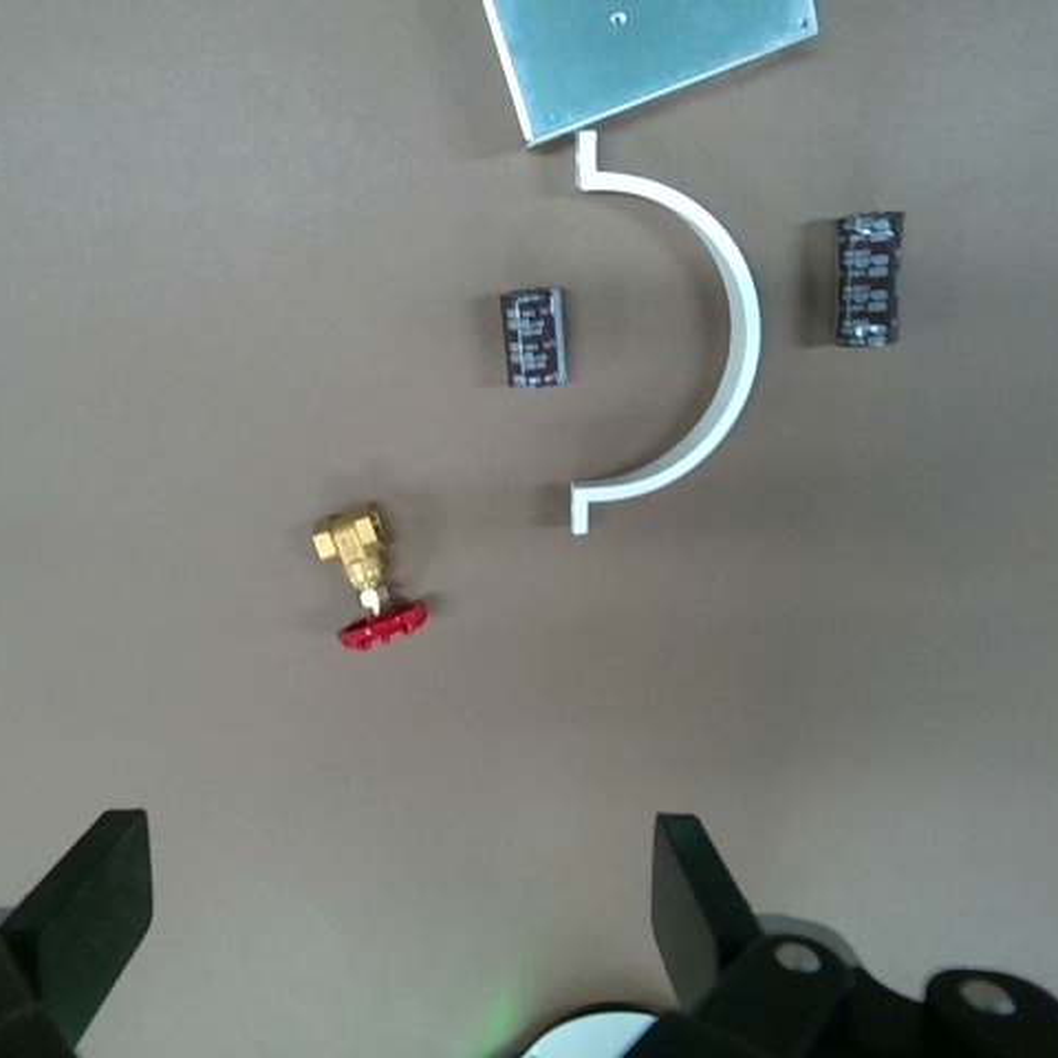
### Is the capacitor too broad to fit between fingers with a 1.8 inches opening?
no

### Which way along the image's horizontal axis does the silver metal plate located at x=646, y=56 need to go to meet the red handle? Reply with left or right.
left

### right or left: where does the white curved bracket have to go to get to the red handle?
left

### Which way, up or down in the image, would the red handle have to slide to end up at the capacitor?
up

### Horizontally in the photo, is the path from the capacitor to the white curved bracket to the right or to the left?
right

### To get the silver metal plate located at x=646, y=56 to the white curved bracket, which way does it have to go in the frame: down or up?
down

